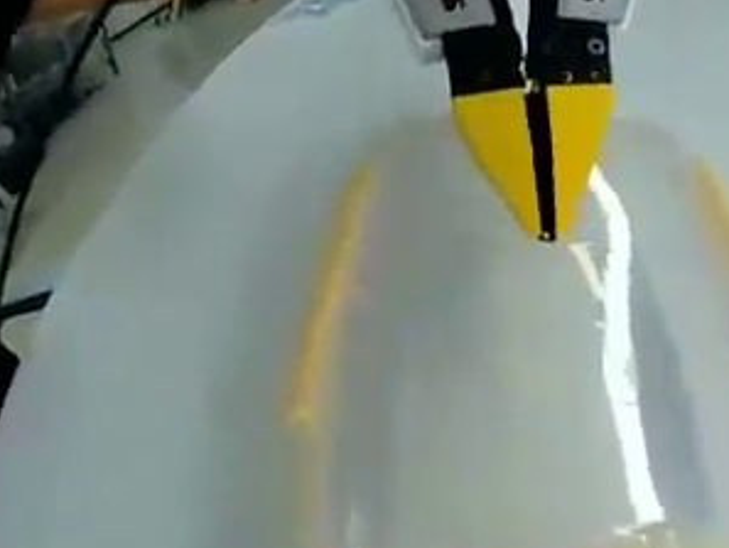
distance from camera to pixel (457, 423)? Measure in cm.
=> Around 20.4cm
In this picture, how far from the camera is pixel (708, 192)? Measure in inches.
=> Around 11.0in
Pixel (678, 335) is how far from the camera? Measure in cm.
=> Around 20.8cm
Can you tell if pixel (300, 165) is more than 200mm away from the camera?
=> Yes
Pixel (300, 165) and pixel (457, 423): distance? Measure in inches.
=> Around 9.7in
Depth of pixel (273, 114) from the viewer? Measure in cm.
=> Around 47.0cm
